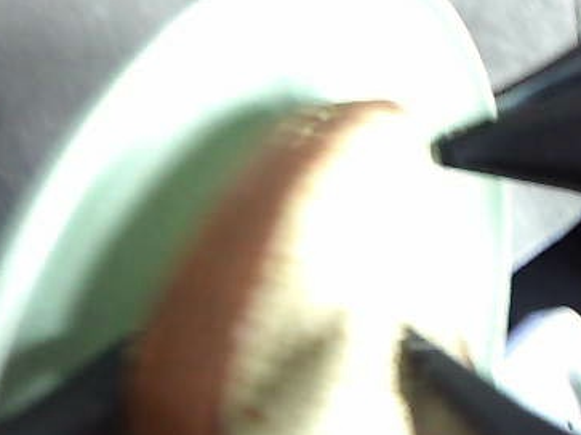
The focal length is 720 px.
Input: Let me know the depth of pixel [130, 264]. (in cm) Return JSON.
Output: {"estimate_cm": 12.3}
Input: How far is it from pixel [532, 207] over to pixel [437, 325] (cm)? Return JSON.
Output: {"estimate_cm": 38.1}
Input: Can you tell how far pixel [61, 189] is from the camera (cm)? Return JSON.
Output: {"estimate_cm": 10.3}
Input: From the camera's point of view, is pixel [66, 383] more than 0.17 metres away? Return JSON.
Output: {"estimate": false}
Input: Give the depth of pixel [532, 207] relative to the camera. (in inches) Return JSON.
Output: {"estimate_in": 21.0}
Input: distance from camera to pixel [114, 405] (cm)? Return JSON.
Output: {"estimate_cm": 10.5}
